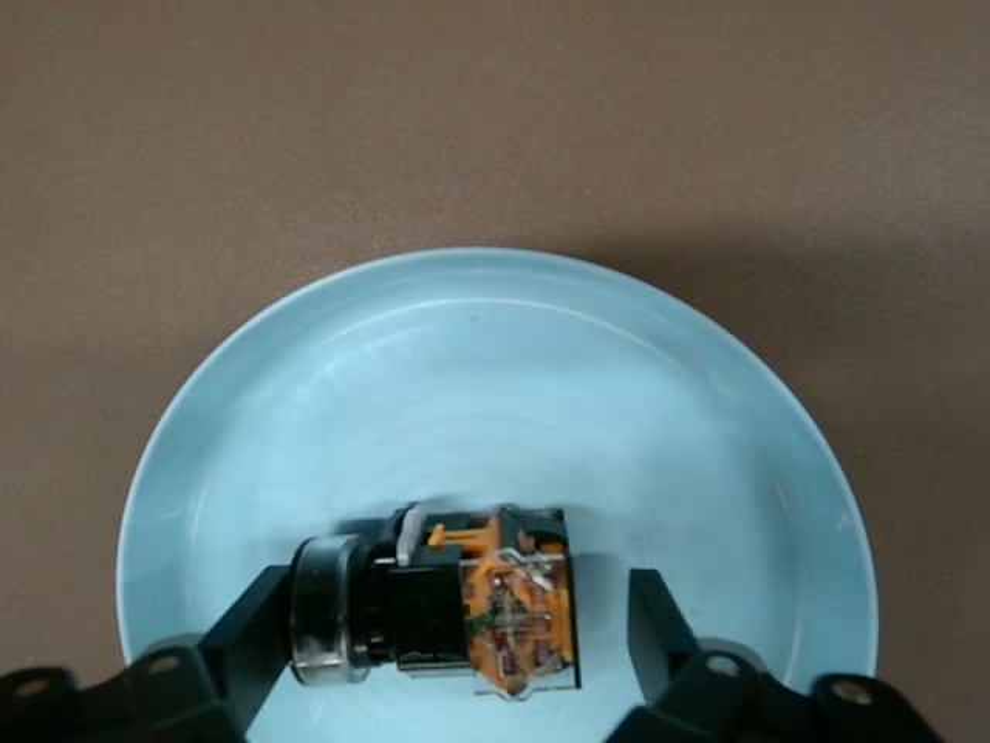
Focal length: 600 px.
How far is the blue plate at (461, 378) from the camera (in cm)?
14.1
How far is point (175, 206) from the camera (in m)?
0.155
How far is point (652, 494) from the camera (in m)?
0.151
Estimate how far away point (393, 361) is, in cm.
15.1
